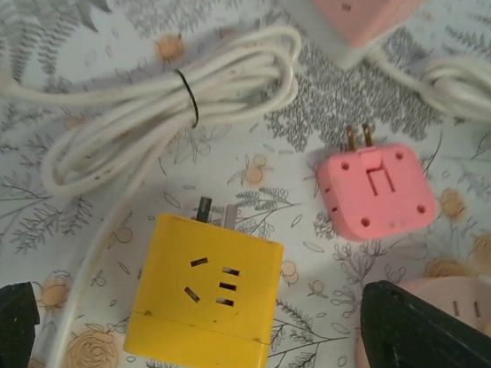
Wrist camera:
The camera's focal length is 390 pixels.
### To slide the yellow cube adapter until it touches the pink plug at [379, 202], which way, right or left, must the yellow cube adapter be pushed as seen in the image?
Right.

### Which direction, as seen by the camera, would carry the pink plug toward the yellow cube adapter rather than away from it: left or right?
Left.

### If a depth map placed the yellow cube adapter at the distance where the pink plug really is, would the mapped distance for the yellow cube adapter be too low or too high?
Too high.

